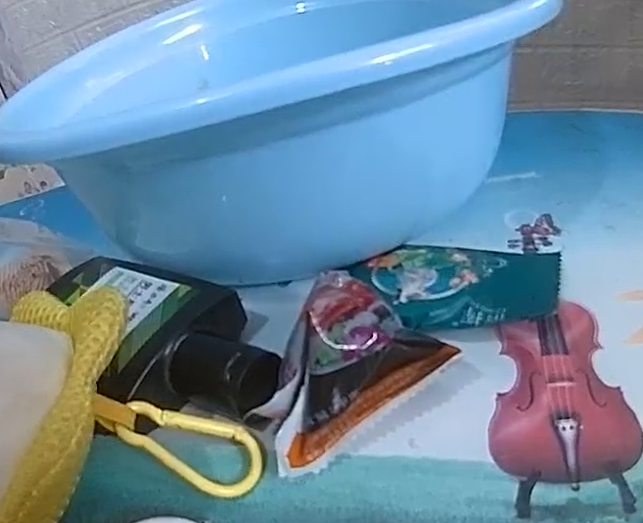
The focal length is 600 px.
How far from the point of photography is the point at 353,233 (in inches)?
8.46

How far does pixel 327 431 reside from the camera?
165 mm

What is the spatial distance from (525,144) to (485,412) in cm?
18.1

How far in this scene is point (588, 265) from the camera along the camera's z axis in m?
0.215

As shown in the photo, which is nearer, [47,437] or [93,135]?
[47,437]

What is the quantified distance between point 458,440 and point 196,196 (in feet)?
0.367

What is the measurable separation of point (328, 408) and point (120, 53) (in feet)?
0.869

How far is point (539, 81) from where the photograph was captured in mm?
710

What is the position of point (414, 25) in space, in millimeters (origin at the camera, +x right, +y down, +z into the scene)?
(52, -136, 322)

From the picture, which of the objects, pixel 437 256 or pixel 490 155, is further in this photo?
pixel 490 155

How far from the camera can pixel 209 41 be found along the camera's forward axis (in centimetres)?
35.6

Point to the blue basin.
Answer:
[274,123]

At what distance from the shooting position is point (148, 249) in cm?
22.8

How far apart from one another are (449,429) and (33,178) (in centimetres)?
97.5

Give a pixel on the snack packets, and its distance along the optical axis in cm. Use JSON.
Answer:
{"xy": [355, 368], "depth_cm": 16.4}

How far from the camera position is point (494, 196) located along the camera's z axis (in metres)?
0.265

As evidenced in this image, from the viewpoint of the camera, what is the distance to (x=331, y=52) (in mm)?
357

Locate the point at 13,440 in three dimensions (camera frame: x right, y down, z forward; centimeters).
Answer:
(-7.8, 4.2, 13.3)

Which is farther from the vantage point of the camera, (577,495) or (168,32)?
(168,32)
